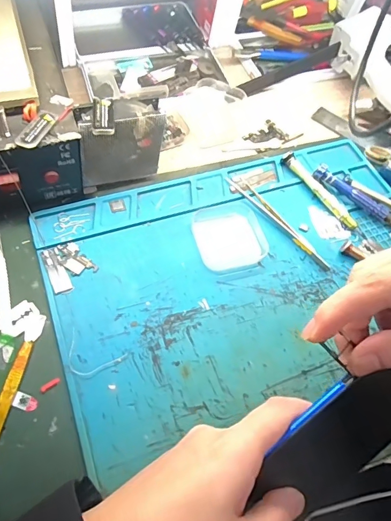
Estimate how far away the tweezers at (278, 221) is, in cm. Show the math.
Edge pixels: (228, 177), (330, 267)
Actual span across the line of sight ≈ 13.5 cm
Span in the image = √((330 − 228)² + (267 − 177)²) = 136 px
Focal length ≈ 390 px
Distance = focal length × actual span ÷ span in the image = 390 × 13.5 ÷ 136 = 38.7 cm
